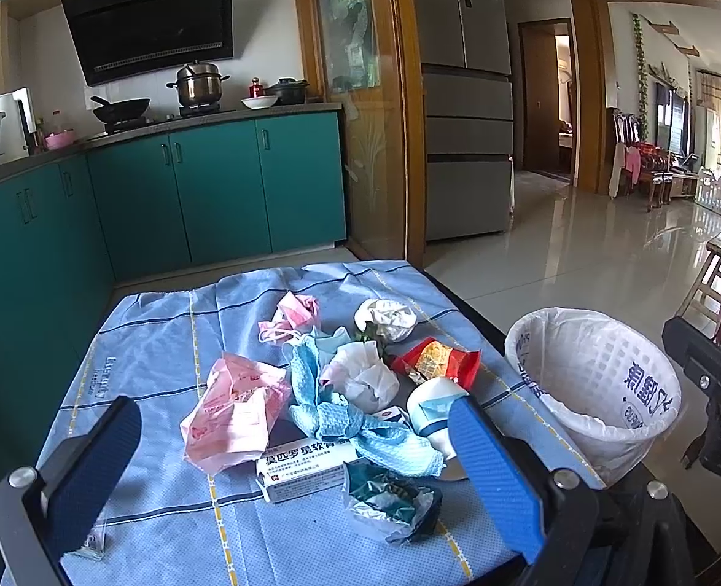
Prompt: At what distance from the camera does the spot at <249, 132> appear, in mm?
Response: approx. 1621 mm

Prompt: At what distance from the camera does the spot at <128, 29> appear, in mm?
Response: approx. 1355 mm

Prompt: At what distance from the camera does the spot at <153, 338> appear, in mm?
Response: approx. 465 mm

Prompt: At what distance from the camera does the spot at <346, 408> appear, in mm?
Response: approx. 290 mm

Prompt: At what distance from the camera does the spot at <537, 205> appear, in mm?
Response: approx. 3030 mm

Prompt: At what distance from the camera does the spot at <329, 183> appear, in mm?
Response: approx. 1897 mm

